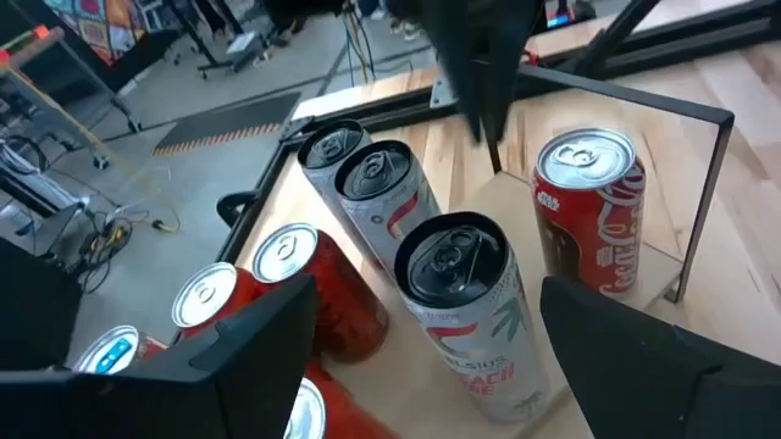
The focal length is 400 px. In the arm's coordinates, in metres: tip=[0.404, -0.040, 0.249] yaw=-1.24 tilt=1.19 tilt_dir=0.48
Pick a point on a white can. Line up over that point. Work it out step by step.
White can: at (458, 306)
Where the gripper would land: below the picture
Gap right in the picture ≈ -0.002 m
Gap up in the picture ≈ 0.030 m
Picture right, in the arm's axes = (cos(yaw), sin(yaw)) = (cos(-1.24), sin(-1.24)) = (0.325, -0.946)
Picture up, in the arm's axes = (-sin(yaw), cos(yaw)) = (0.946, 0.325)
Move = gap right × picture right + gap up × picture up = -0.002 × (0.325, -0.946) + 0.030 × (0.946, 0.325) = (0.028, 0.012) m
New position = tip + move = (0.404, -0.040) + (0.028, 0.012) = (0.432, -0.028) m
Length of the move = √(0.028² + 0.012²) = 0.030 m
Lined up before the move (within 0.02 m)? 0.030 ≥ 0.02, so no
